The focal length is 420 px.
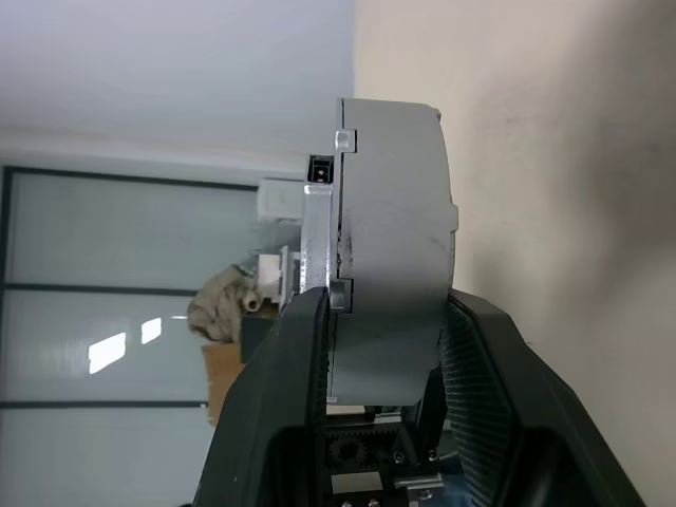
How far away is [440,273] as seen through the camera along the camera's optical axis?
3.54 inches

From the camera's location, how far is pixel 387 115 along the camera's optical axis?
0.350 feet

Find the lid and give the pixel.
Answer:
(321, 238)

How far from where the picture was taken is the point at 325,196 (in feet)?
0.35

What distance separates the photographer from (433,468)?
0.16 metres

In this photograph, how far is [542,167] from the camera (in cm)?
20.1

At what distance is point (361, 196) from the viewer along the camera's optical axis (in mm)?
93

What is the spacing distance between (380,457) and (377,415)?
0.02m

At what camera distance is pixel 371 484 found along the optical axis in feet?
0.51

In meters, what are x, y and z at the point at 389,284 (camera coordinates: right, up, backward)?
(0.012, -0.007, -0.090)

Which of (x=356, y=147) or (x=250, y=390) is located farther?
(x=356, y=147)

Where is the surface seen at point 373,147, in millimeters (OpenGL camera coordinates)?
(10, 25, -100)

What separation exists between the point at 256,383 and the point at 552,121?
192 mm

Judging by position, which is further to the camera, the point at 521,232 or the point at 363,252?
the point at 521,232

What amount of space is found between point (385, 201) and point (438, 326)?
0.03m

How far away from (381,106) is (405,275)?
0.156 feet

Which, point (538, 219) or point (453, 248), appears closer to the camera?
point (453, 248)

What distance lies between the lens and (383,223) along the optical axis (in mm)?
91
